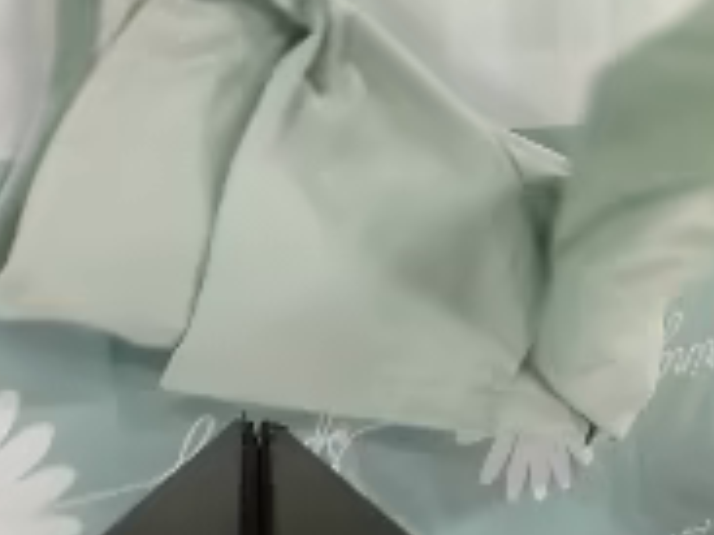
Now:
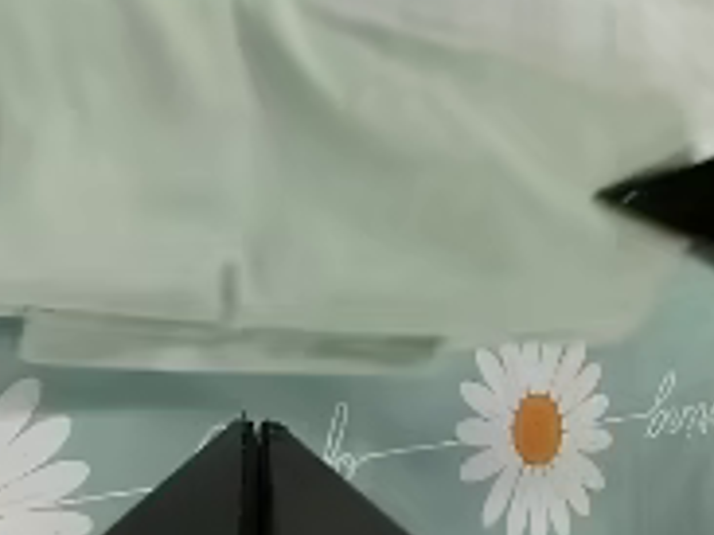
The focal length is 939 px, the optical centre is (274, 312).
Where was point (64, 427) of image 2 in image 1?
[47, 435]
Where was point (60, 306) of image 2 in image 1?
[33, 314]
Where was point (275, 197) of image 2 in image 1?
[253, 175]
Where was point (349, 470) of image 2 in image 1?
[342, 445]
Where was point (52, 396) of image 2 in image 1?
[32, 405]
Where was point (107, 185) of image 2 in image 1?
[74, 183]
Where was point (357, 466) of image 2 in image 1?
[349, 441]
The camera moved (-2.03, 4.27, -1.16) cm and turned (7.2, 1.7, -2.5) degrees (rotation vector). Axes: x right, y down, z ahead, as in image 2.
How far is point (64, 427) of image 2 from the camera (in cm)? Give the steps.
Same point in image 1: (47, 435)
Lens distortion: small
Without the rotation = (47, 435) rotated by (-7.2, -1.7, 2.5) degrees = (3, 548)
Shift in y = 548 − 427 = 121 px
Pixels from centre = 548 − 312 = 236 px
Depth = (focal length × move down − pixels from centre × move ahead) / shift = (939 × 4.27 − 236 × (-1.16)) / 121 = (4009.53 − (-273.76)) / 121 = 4283.29 / 121 = 35.4 cm
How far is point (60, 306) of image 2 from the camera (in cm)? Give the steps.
Same point in image 1: (33, 314)
Lens distortion: small
Without the rotation = (33, 314) rotated by (-7.2, -1.7, 2.5) degrees = (-1, 422)
Shift in y = 422 − 306 = 116 px
Pixels from centre = 422 − 312 = 110 px
Depth = (focal length × move down − pixels from centre × move ahead) / shift = (939 × 4.27 − 110 × (-1.16)) / 116 = (4009.53 − (-127.6)) / 116 = 4137.13 / 116 = 35.7 cm
